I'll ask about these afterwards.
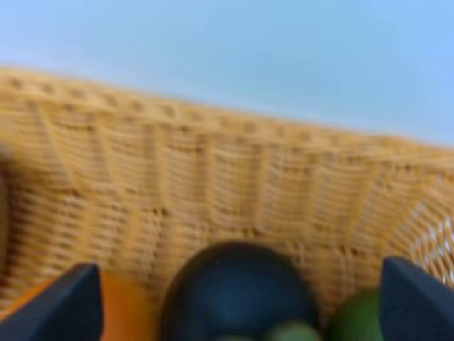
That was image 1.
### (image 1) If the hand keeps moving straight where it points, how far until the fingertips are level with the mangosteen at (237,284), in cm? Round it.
4 centimetres

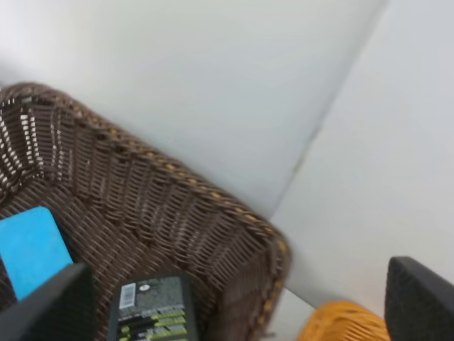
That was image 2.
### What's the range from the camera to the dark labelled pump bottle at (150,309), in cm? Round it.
34 centimetres

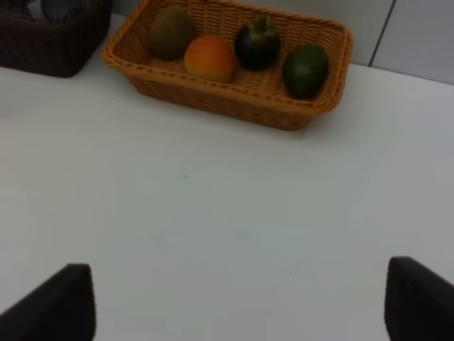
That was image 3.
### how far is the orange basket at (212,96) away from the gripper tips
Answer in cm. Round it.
42 centimetres

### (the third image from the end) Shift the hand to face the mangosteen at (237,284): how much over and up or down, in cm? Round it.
0 centimetres to the left / 3 centimetres down

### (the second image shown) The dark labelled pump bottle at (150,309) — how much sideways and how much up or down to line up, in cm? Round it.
6 centimetres to the left / 15 centimetres down

